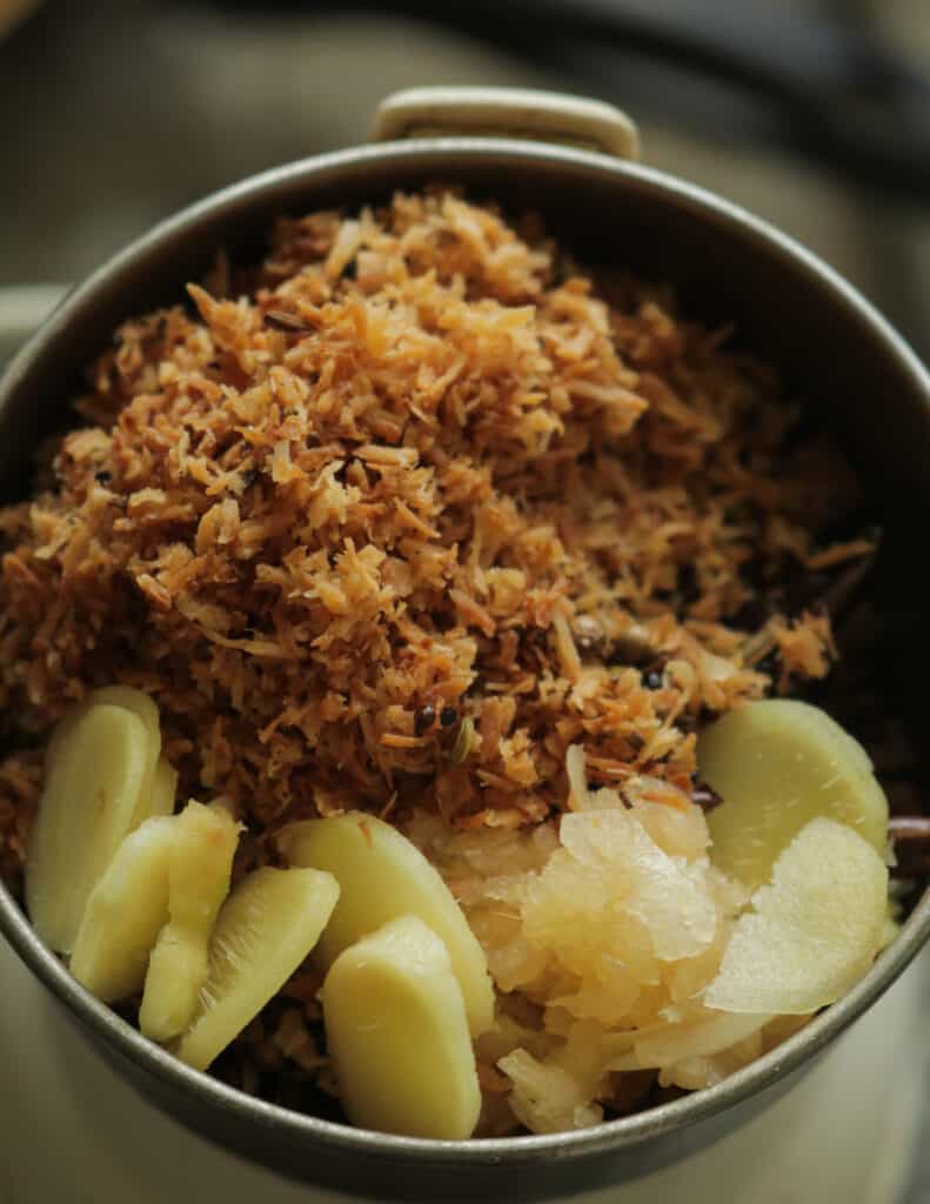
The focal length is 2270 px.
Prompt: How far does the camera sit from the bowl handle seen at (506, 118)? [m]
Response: 0.290

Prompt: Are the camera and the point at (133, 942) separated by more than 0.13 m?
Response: Yes

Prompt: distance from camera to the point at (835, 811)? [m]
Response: 0.261

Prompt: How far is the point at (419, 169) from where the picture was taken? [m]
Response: 0.286

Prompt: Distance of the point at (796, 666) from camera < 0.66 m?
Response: Yes

